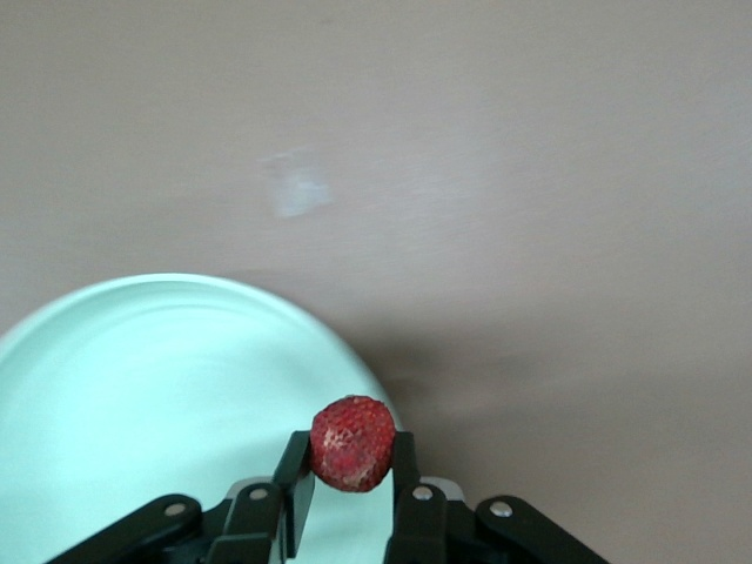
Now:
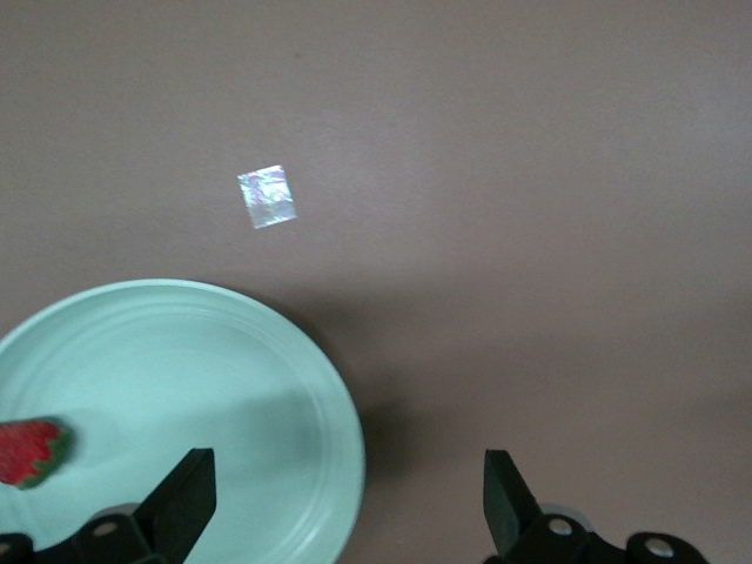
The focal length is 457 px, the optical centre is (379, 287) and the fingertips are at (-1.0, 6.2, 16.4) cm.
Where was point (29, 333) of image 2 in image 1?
[33, 336]
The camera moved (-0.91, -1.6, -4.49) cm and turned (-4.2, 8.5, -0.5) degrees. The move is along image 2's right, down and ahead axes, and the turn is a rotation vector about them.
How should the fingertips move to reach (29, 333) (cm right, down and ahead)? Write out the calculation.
Match in image 1: (33, 336)
Lens distortion: small
Corrected for the turn = (33, 336) rotated by (4.2, -8.5, 0.5) degrees = (-86, 303)
Parallax in x = -86 − 29 = -115 px
Pixels from centre = -86 − 379 = -465 px
Depth = (focal length × move right − pixels from centre × move ahead) / parallax = (457 × (-0.91) − (-465) × (-4.49)) / (-115) = (-415.87 − 2087.85) / (-115) = -2503.72 / (-115) = 21.8 cm
Right of the camera ≈ -16.9 cm
Down from the camera ≈ 2.2 cm
Offset = (right, down, depth) − fingertips = (-16.9, 2.2, 21.8) − (-1.0, 6.2, 16.4) = (-15.9, -4.0, 5.4) cm
Would the fingertips close on that exact spot? no
